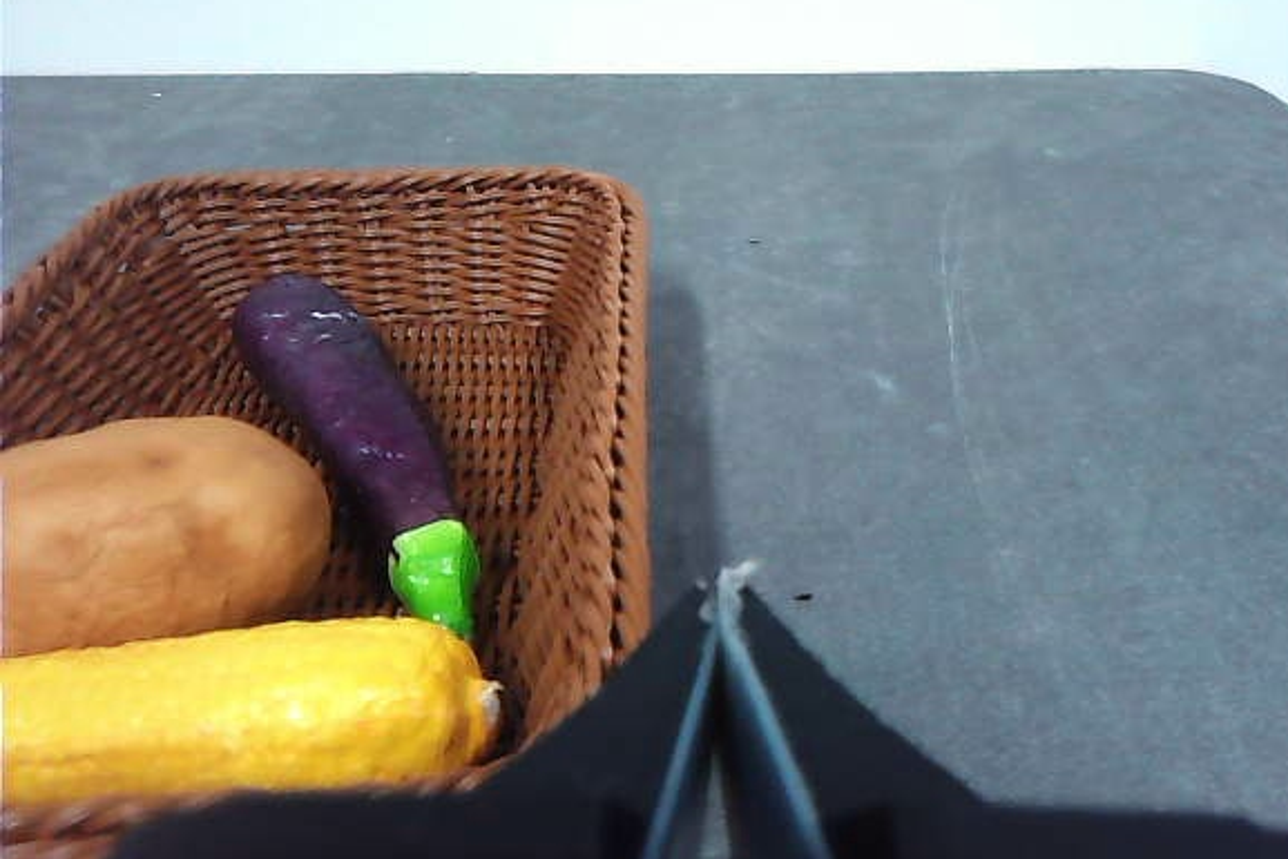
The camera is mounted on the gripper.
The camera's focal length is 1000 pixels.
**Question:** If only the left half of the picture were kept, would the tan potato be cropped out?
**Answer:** no

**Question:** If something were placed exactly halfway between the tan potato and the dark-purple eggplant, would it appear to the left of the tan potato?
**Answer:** no

